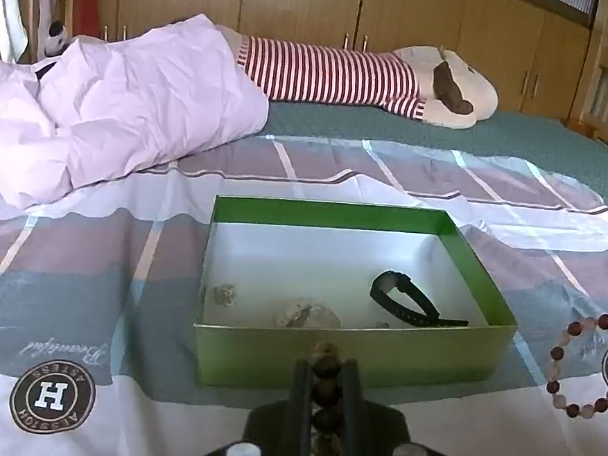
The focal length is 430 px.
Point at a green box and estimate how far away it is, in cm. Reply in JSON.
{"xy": [274, 247], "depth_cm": 49.9}
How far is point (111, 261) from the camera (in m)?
0.441
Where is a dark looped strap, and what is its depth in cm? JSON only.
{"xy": [385, 282], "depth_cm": 46.3}
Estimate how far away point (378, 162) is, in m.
0.803
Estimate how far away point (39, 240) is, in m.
0.456
